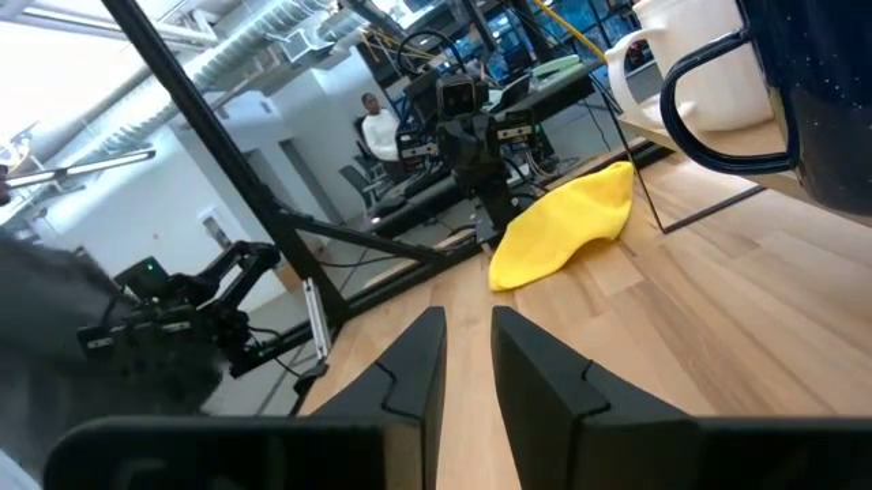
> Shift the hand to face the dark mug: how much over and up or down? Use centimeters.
Right by 10.5 centimetres / up by 7.0 centimetres
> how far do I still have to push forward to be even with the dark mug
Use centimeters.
5.2 centimetres
